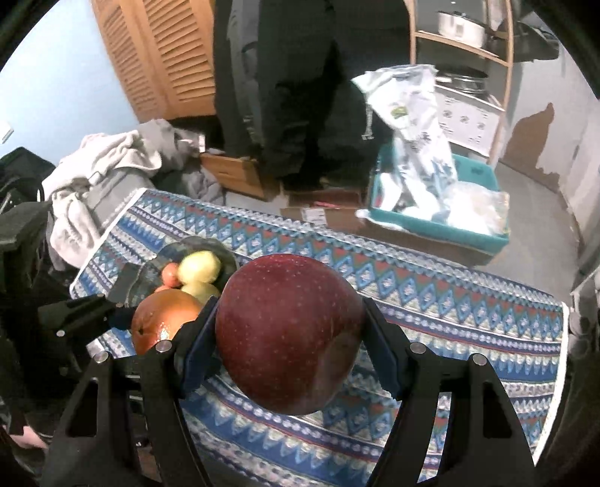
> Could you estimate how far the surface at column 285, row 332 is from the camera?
Approximately 7.1 centimetres
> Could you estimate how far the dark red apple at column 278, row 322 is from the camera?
Approximately 7.2 centimetres
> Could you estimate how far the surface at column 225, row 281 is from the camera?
Approximately 38.8 centimetres
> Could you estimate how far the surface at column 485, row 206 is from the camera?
Approximately 37.1 centimetres
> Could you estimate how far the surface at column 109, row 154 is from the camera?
Approximately 49.4 centimetres
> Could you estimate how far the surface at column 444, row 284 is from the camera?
Approximately 30.0 centimetres
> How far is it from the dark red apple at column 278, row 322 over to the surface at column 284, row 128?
Approximately 51.6 centimetres
